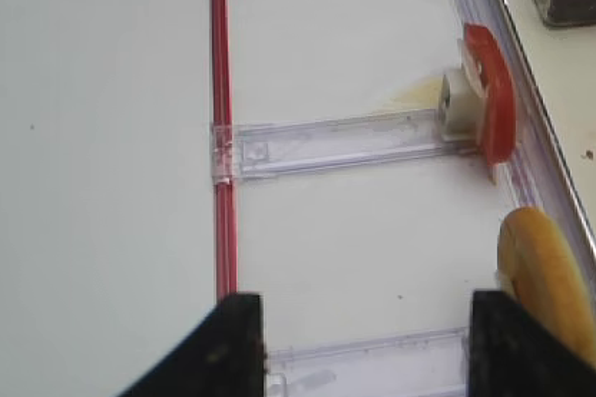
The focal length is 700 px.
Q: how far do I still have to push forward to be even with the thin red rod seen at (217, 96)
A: 32.0cm
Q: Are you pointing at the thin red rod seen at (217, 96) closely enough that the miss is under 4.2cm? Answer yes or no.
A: no
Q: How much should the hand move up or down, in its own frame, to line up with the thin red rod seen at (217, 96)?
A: down: 4.1cm
